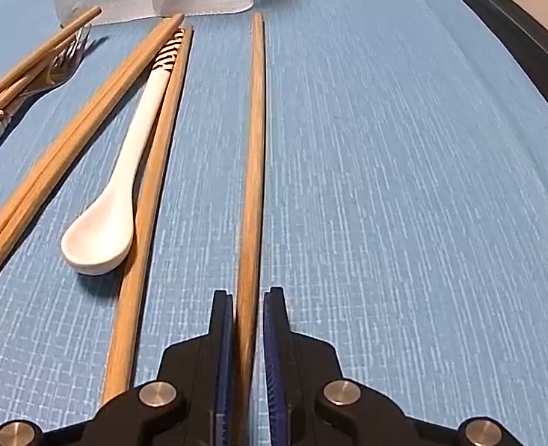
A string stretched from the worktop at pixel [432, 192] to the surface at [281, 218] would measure 6 centimetres.
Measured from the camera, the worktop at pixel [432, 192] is 16 centimetres away.
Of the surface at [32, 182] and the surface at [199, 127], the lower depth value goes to the surface at [32, 182].
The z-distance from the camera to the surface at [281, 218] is 16 centimetres.
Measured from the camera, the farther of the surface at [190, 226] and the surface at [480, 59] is the surface at [480, 59].
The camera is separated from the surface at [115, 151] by 18 centimetres.
